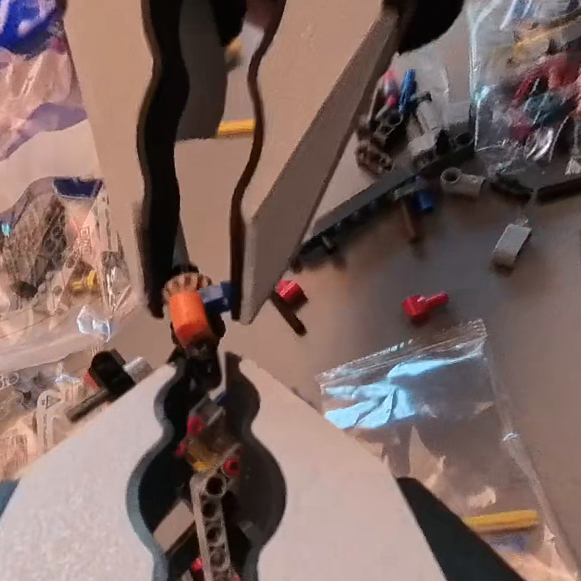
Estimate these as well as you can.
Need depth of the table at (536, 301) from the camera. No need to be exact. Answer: ~226 mm
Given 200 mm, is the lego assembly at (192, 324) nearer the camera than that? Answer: Yes
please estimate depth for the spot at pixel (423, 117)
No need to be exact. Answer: ~279 mm
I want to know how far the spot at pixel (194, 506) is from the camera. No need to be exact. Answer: ~183 mm
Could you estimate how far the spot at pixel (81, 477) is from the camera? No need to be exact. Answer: ~86 mm
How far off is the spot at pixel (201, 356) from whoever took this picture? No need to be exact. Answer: ~134 mm
